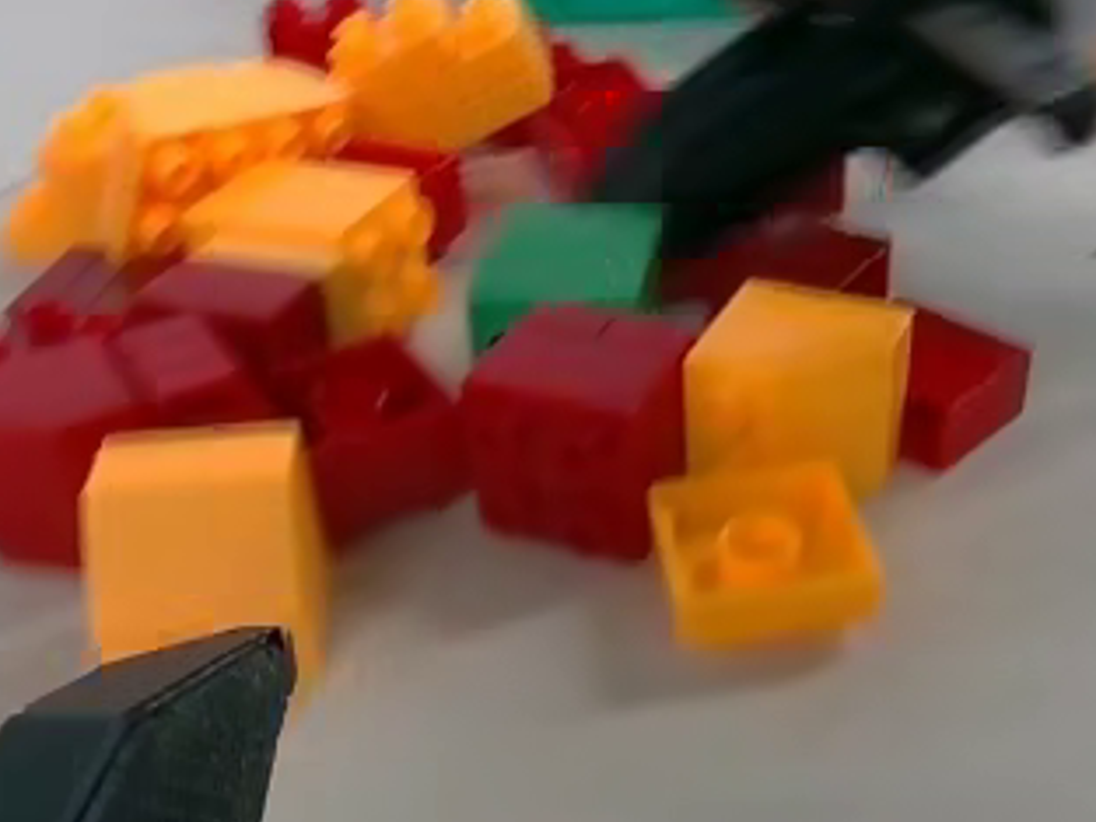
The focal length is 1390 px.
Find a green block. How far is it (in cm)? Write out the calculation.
Pixel: (558, 253)
Opposite edges: (470, 287), (659, 234)
Span in pixels = sqrt((659 - 470)**2 + (287 - 234)**2) = 196 px
Physical span ~ 4.1 cm
Distance from the camera = focal length * physical span / span in pixels = 1390 * 4.1 / 196 = 29.1 cm
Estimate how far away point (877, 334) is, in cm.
23.8
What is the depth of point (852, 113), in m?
0.29
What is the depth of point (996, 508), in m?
0.25
